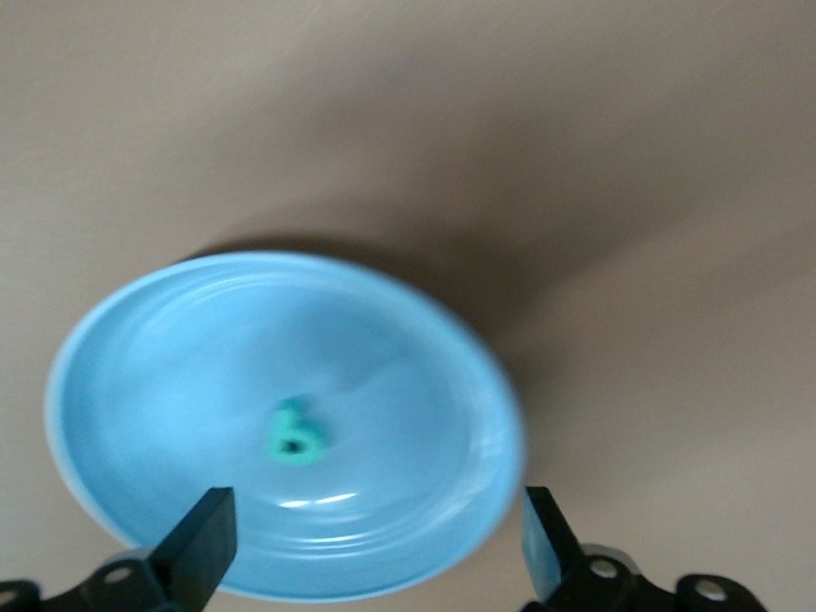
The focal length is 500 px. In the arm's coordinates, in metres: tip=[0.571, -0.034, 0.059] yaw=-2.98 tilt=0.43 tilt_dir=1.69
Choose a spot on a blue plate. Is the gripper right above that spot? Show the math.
Blue plate: at (153, 370)
Where the gripper would land: (389, 386)
Gap right in the image ~ -0.100 m
Gap up in the image ~ 0.012 m
Image right, in the arm's axes = (cos(yaw), sin(yaw)) = (cos(-2.98), sin(-2.98)) = (-0.987, -0.161)
Image up, in the arm's axes = (-sin(yaw), cos(yaw)) = (0.161, -0.987)
Move = gap right * image right + gap up * image up = -0.100 * (-0.987, -0.161) + 0.012 * (0.161, -0.987) = (0.101, 0.004) m
New position = tip + move = (0.571, -0.034) + (0.101, 0.004) = (0.672, -0.030) m
Length of the move = sqrt(0.101**2 + 0.004**2) = 0.101 m
Lined up (within 0.02 m)? 0.101 >= 0.02, so no
